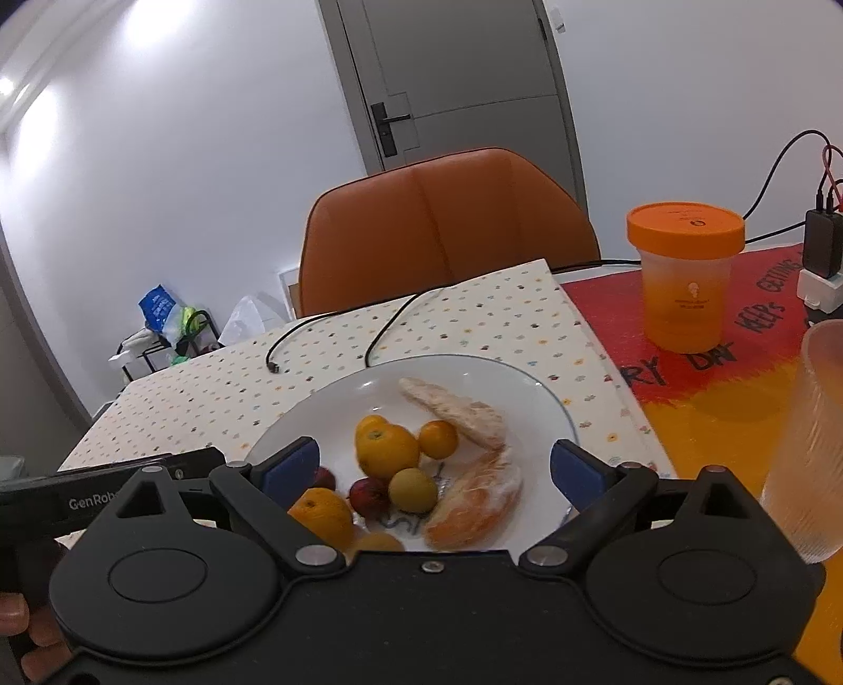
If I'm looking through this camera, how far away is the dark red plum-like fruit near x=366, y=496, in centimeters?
20.5 cm

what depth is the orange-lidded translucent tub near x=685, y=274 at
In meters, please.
0.237 m

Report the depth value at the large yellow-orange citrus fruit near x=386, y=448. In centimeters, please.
22.0 cm

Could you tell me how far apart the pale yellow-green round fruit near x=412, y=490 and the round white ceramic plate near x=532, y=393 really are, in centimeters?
9.0 cm

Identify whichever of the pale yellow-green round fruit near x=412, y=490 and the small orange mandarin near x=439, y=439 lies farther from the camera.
The small orange mandarin

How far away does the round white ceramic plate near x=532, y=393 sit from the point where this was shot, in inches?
9.0 in

